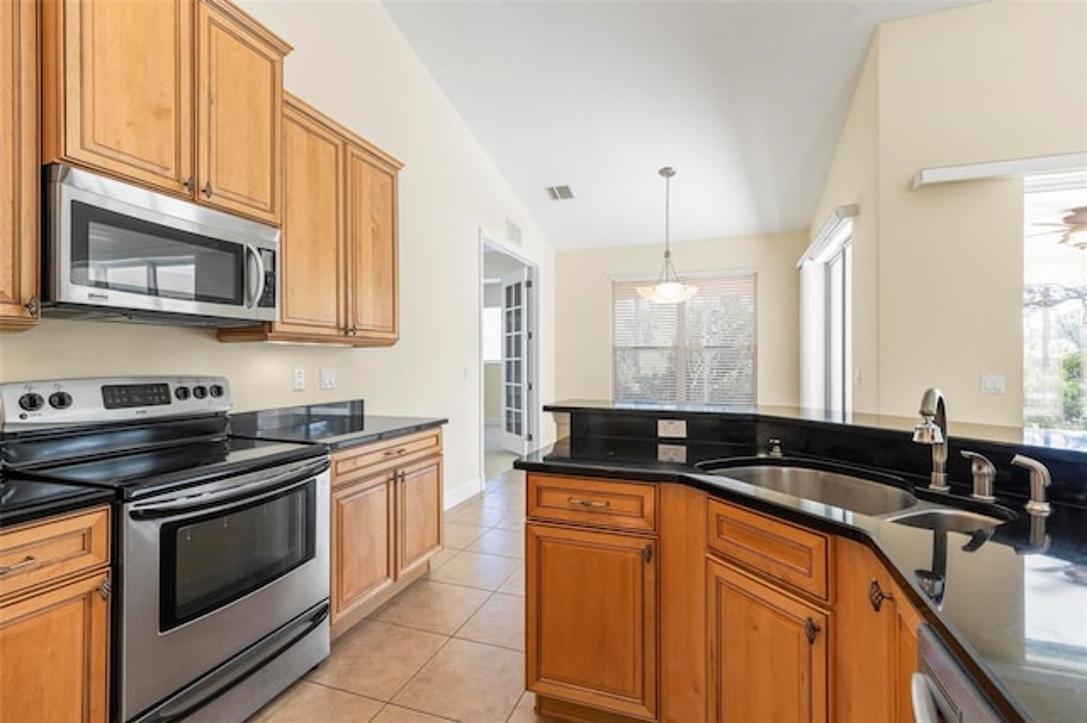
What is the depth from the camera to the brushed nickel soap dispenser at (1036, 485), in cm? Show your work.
Opposite edges: (1025, 455), (1044, 517)
Actual span across the view ~ 15.3 cm
Apparent span = sqrt((1044 - 1025)**2 + (517 - 455)**2) = 65 px
Focal length ~ 500 px
Depth = focal length * actual span / apparent span = 500 * 15.3 / 65 = 117.7 cm
